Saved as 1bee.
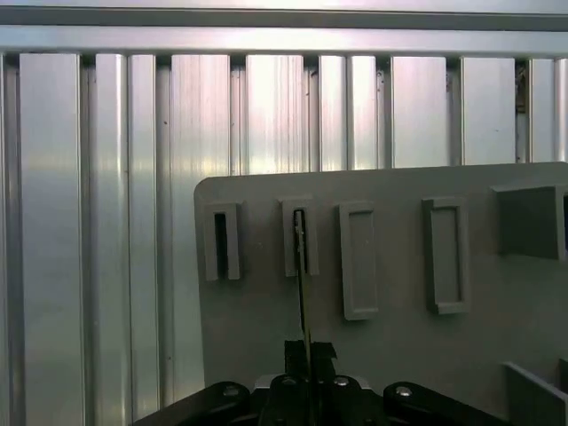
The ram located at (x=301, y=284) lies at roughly 16.4 centimeters from the camera.
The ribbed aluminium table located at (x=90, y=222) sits 18.8 centimeters from the camera.
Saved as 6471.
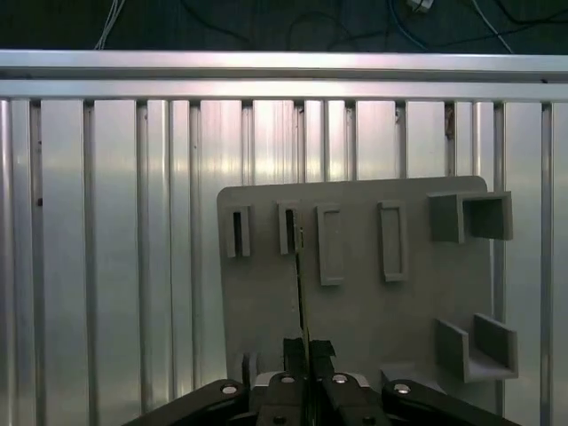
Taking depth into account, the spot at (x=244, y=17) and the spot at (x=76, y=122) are 98.7 centimeters apart.
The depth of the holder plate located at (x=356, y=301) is 26.5 centimeters.
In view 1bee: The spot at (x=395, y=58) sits 19.2 centimeters from the camera.
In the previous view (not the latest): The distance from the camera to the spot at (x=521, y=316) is 18.8 centimeters.
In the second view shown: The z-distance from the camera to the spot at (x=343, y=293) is 26.5 centimeters.
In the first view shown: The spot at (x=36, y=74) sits 18.5 centimeters from the camera.
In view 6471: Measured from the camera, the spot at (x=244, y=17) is 108.3 centimeters away.
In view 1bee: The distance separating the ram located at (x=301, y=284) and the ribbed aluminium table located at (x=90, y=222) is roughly 11.9 centimeters.
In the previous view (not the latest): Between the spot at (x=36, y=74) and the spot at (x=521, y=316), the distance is 29.0 centimeters.
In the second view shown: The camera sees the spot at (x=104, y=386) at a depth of 26.7 centimeters.
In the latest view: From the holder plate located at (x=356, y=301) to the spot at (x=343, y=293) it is 1.1 centimeters.
